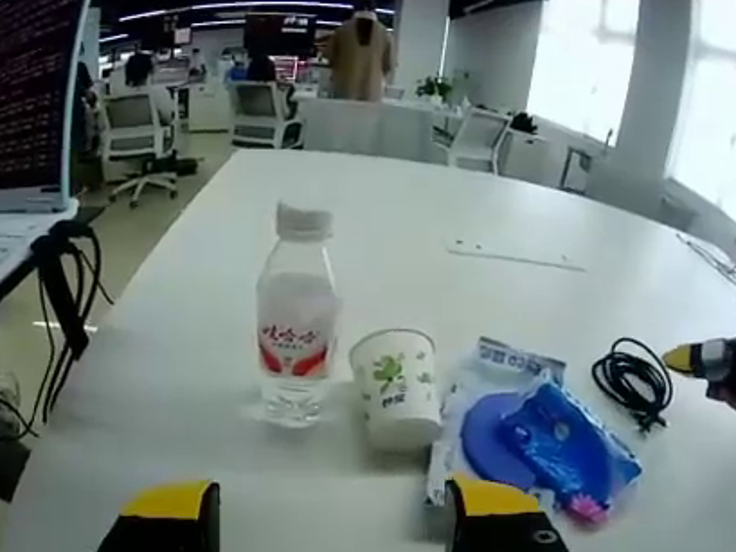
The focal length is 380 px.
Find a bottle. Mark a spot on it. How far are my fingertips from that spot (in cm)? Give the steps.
Where the fingertips would meet: at (325, 465), depth ≈ 12.4 cm
Bottle: at (296, 284), depth ≈ 21.4 cm
Ahead = object depth - fingertip depth = 21.4 - 12.4 = 9.0 cm
Right of the fingertips ≈ -1.8 cm
Down from the fingertips ≈ -7.0 cm
Distance = √(ahead² + right² + down²) = √(9.0² + (-1.8)² + (-7.0)²) = 11.5 cm
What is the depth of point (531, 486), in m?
0.242
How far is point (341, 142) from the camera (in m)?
1.123
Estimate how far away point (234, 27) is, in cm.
434.8
